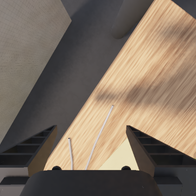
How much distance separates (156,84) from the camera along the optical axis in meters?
0.225

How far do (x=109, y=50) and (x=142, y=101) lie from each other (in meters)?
0.768

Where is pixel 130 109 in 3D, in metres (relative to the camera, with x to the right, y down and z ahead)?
(0.049, 0.017, 0.233)

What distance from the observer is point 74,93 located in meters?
0.991

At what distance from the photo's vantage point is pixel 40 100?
999 millimetres

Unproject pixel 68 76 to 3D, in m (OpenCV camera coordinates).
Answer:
(-0.191, -0.139, 0.967)

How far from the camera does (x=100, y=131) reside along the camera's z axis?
0.772 feet

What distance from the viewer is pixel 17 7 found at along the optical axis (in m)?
0.404

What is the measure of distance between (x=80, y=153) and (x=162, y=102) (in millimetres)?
152

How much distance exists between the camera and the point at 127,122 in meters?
0.237

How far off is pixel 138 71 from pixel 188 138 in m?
0.135

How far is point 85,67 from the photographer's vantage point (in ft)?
3.141

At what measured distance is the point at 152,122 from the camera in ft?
0.781

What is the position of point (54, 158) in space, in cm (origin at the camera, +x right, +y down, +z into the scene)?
(-7.3, 10.0, 24.9)

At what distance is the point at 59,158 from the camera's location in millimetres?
249
